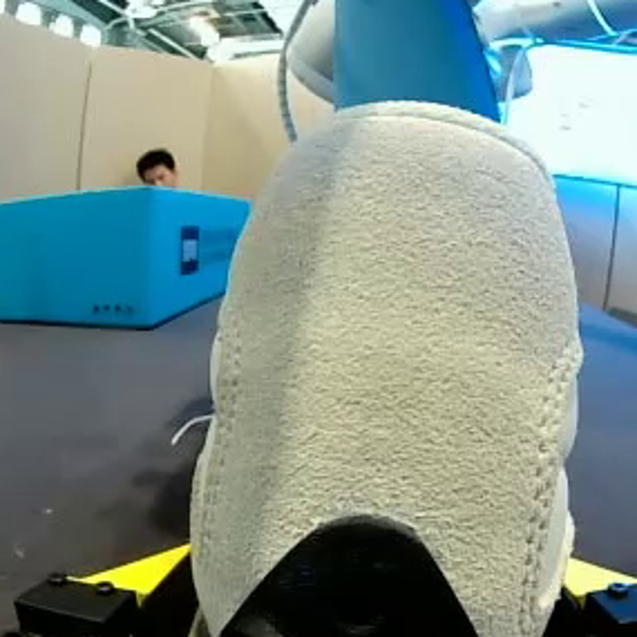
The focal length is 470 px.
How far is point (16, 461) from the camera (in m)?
0.181
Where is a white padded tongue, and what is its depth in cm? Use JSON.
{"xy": [396, 363], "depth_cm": 7.7}
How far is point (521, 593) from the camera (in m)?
0.073
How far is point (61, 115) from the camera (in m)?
1.704
